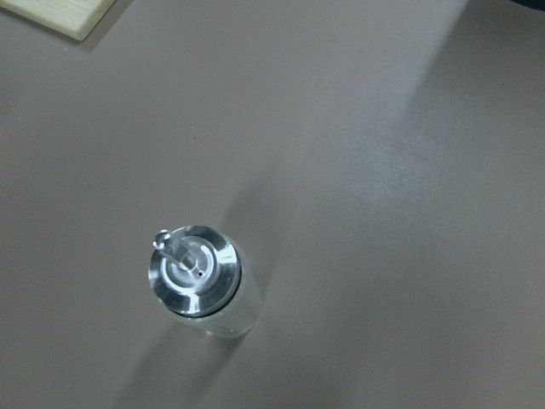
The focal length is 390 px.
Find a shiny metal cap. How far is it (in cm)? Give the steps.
Location: (196, 267)
Endpoints: (148, 271), (241, 271)
Apparent span = 241 − 148 = 93 px
True span ≈ 5.2 cm
Distance = focal length × true span / apparent span = 390 × 5.2 / 93 = 21.8 cm
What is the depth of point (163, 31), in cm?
48.4
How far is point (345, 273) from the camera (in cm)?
38.3
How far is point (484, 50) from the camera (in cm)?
45.9
